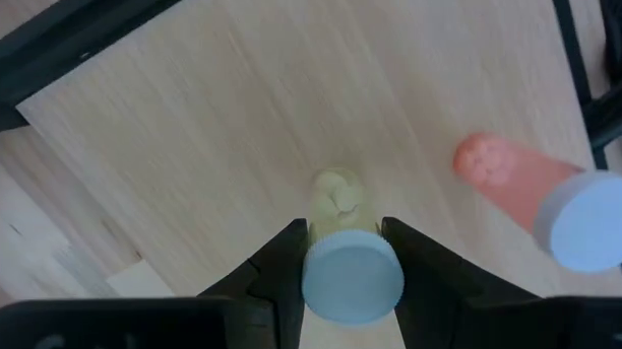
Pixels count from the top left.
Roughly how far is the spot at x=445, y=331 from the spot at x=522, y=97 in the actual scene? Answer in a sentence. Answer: Measured in 3D, the distance from the spot at x=445, y=331 to the spot at x=522, y=97 is 4.3 inches.
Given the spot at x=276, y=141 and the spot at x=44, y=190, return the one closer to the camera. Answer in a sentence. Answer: Looking at the spot at x=276, y=141 and the spot at x=44, y=190, the camera sits closer to the spot at x=276, y=141.
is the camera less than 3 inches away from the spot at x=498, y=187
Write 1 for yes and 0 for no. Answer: 0
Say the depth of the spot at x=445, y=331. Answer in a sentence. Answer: From the viewpoint of this photo, the spot at x=445, y=331 is 2.5 inches away.
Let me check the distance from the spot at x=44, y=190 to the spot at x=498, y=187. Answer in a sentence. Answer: The distance separating the spot at x=44, y=190 and the spot at x=498, y=187 is roughly 9.0 inches.
